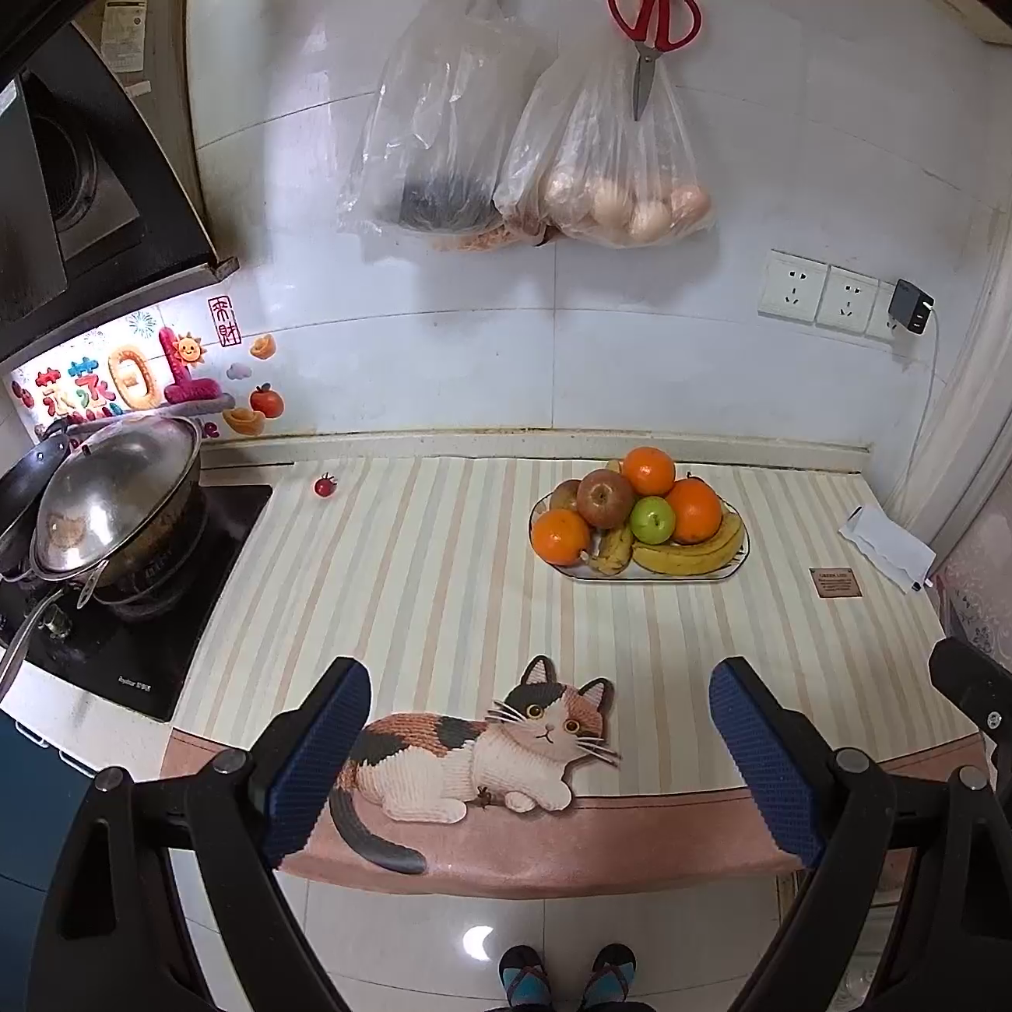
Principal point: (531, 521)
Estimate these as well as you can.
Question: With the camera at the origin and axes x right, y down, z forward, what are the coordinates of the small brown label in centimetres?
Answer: (38.5, 7.0, 54.0)

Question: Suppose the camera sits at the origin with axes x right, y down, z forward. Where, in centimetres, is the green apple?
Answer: (12.5, -0.7, 50.5)

